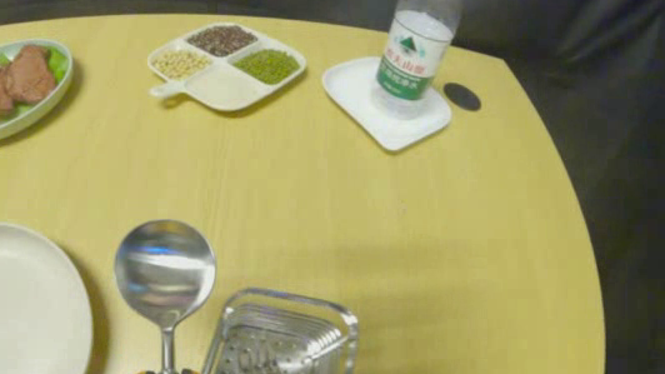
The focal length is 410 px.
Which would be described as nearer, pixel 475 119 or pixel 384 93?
pixel 384 93

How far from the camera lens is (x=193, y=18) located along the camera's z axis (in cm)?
58.8

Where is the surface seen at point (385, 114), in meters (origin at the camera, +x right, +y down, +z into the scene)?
(0.066, -0.096, 0.476)

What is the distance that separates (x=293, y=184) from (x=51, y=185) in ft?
0.797

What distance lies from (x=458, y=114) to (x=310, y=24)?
0.921ft

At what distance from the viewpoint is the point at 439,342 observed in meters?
0.328

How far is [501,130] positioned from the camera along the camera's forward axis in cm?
52.0

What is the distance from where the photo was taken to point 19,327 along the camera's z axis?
0.772 feet

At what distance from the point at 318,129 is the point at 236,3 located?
14.45 inches

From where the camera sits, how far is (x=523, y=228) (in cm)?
42.6

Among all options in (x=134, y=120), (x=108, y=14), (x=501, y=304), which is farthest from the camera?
(x=108, y=14)

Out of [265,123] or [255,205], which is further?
[265,123]

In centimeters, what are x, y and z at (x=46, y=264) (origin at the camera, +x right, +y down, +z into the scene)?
(-22.9, 7.2, 26.9)

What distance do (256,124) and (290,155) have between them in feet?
0.197

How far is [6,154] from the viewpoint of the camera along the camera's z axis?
34.7 cm

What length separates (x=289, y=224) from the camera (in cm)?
36.6

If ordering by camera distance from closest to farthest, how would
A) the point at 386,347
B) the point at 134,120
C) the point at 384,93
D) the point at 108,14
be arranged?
the point at 386,347, the point at 134,120, the point at 384,93, the point at 108,14

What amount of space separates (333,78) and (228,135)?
0.167 meters

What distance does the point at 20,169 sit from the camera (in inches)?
13.38

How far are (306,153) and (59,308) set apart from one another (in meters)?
0.289

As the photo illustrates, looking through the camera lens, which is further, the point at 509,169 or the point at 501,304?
the point at 509,169

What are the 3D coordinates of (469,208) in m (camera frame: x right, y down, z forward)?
(0.149, 0.021, 0.423)

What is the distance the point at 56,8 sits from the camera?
576 mm
